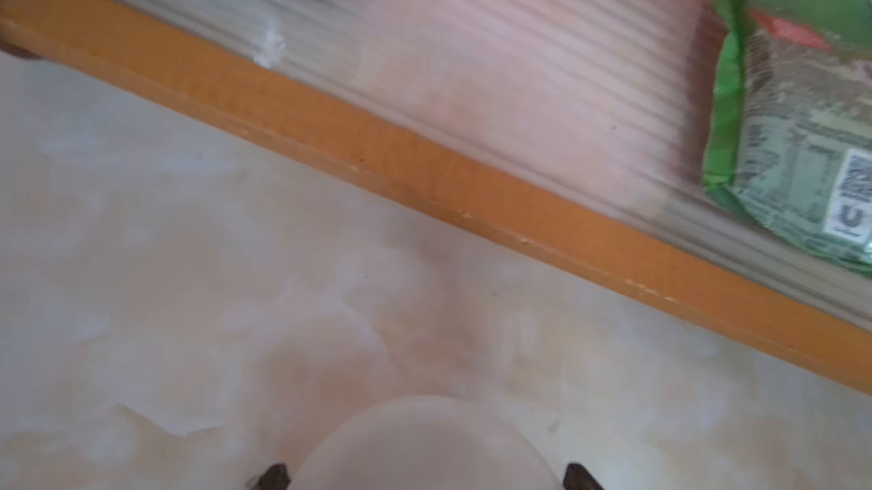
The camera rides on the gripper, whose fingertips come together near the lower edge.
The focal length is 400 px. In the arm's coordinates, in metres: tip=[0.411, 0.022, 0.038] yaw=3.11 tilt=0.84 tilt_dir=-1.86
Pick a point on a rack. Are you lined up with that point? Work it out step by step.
Rack: at (420, 169)
Going straight down, the gripper lands at: (405, 467)
Error right in the picture ~ -0.001 m
Error up in the picture ~ 0.080 m
Picture right, in the arm's axes = (cos(yaw), sin(yaw)) = (cos(3.11), sin(3.11)) = (-1.000, 0.032)
Picture up, in the arm's axes = (-sin(yaw), cos(yaw)) = (-0.032, -1.000)
Move = error right * picture right + error up * picture up = -0.001 * (-1.000, 0.032) + 0.080 * (-0.032, -1.000) = (-0.002, -0.080) m
Goal = tip + move = (0.411, 0.022) + (-0.002, -0.080) = (0.409, -0.058) m
Distance to move = sqrt((-0.002)**2 + (-0.080)**2) = 0.080 m
Lined up (within 0.02 m)? 0.080 >= 0.02, so no
